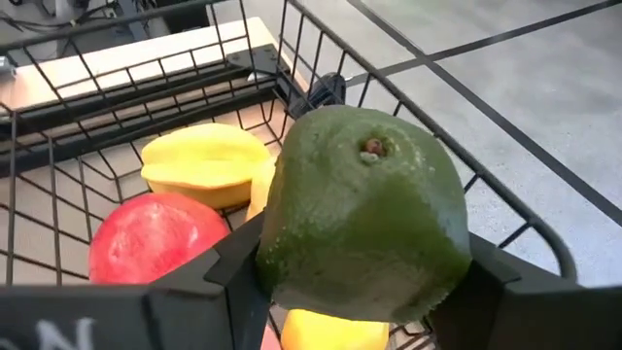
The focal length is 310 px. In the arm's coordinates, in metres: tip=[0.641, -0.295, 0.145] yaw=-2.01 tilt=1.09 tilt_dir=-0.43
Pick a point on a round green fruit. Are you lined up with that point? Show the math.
Round green fruit: at (362, 214)
Where the gripper would land if lowered straight down: (341, 229)
Gap right in the picture ≈ 0.001 m
Gap up in the picture ≈ -0.022 m (measured parallel to the ground, though from here the point appears above the landing spot)
Picture right, in the arm's axes = (cos(yaw), sin(yaw)) = (cos(-2.01), sin(-2.01)) = (-0.425, -0.905)
Picture up, in the arm's axes = (-sin(yaw), cos(yaw)) = (0.905, -0.425)
Move = gap right × picture right + gap up × picture up = 0.001 × (-0.425, -0.905) + (-0.022) × (0.905, -0.425) = (-0.020, 0.008) m
Target = tip + move = (0.641, -0.295) + (-0.020, 0.008) = (0.621, -0.287) m
Length of the move = √((-0.020)² + 0.008²) = 0.022 m
Lined up (within 0.02 m)? 0.022 ≥ 0.02, so no
